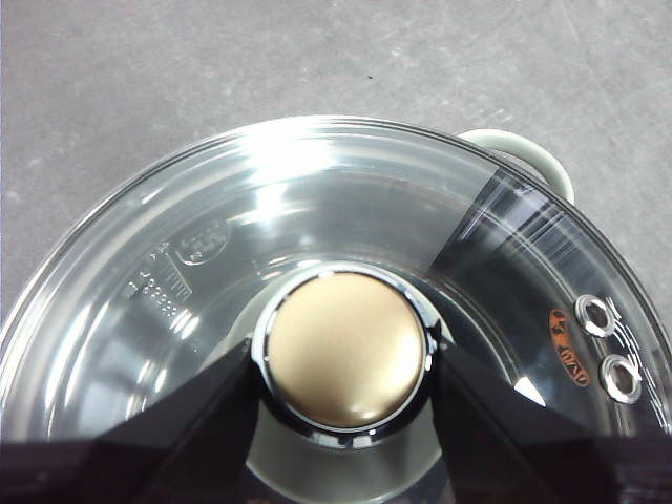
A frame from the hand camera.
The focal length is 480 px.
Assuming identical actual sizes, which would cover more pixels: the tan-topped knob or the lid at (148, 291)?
The tan-topped knob.

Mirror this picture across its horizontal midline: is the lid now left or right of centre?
Left.

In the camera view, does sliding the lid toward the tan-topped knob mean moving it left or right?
Right.

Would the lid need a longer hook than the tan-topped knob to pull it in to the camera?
Yes.

